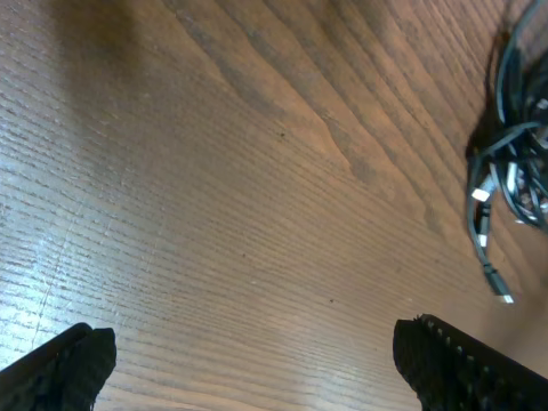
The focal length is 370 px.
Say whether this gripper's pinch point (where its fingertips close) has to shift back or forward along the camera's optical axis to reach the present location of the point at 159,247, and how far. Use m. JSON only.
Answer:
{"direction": "forward", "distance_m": 0.085}

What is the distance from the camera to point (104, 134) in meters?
0.148

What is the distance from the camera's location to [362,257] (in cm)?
25.1

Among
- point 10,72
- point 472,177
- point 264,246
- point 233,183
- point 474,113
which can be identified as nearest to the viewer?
point 10,72

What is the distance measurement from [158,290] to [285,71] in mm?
127

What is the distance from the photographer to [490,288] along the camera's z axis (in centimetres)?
34.9

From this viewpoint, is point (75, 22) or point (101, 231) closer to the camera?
point (75, 22)

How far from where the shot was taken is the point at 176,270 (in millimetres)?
190

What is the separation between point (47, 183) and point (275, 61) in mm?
112

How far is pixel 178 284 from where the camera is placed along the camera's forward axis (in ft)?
0.637

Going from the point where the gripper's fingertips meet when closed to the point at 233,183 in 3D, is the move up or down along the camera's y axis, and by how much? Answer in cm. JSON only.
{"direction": "up", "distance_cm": 4.5}

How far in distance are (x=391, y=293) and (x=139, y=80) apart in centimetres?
22.8

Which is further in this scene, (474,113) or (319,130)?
(474,113)

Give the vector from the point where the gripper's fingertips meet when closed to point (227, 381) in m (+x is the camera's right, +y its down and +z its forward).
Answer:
(-0.024, 0.082, 0.147)

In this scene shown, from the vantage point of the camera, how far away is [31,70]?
0.420 feet

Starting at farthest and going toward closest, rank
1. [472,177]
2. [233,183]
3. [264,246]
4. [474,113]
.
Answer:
[472,177], [474,113], [264,246], [233,183]

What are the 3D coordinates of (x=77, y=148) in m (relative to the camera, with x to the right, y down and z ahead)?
(-0.080, -0.023, 0.145)

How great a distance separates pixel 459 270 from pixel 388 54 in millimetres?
198

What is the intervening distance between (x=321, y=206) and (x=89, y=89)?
0.437 ft

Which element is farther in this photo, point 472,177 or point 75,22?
point 472,177

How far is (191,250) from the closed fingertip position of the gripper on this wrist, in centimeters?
10.1

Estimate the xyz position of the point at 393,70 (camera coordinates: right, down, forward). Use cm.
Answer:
(6.3, -7.2, 20.1)

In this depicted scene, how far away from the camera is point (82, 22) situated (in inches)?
5.10

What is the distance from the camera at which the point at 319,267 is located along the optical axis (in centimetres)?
23.7

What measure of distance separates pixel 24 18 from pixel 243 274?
6.03 inches

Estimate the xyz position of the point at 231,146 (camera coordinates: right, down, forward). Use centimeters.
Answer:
(-2.1, -2.8, 17.6)

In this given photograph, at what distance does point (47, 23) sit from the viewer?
125 millimetres
